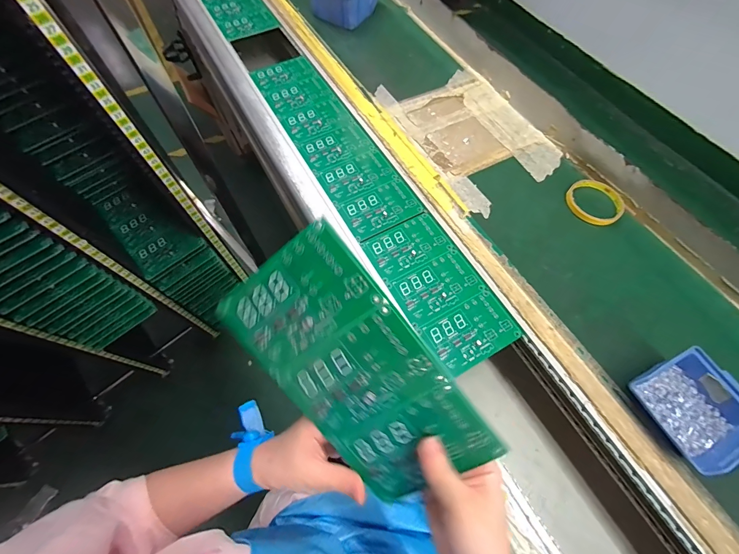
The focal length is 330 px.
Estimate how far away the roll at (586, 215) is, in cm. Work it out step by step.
Edge pixels: (566, 203), (625, 203)
Actual span ~ 9.4 cm
Span in pixels = 625 - 566 = 59 px
Depth = focal length * actual span / span in pixels = 330 * 9.4 / 59 = 52.6 cm
